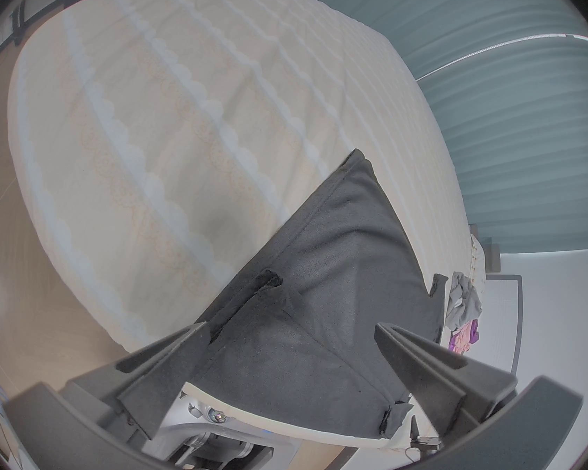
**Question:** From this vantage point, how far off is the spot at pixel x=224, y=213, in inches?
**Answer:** 5.4 inches.

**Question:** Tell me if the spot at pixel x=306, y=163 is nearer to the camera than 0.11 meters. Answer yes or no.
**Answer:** No.

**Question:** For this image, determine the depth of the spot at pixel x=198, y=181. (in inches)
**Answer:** 4.9 inches.

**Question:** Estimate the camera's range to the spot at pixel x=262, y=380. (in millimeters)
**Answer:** 131 millimeters.

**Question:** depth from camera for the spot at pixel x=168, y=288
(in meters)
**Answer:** 0.107 meters.

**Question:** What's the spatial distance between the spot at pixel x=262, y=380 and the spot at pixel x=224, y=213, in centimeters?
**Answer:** 14.9 centimeters.

